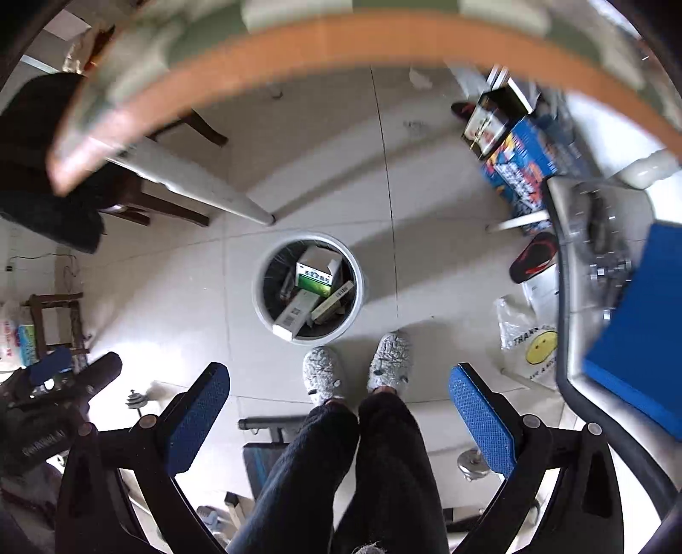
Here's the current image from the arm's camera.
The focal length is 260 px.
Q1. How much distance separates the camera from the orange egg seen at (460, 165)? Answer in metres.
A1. Not in the image

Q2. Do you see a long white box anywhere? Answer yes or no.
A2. Yes

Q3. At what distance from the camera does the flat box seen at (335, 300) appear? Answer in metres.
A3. 0.611

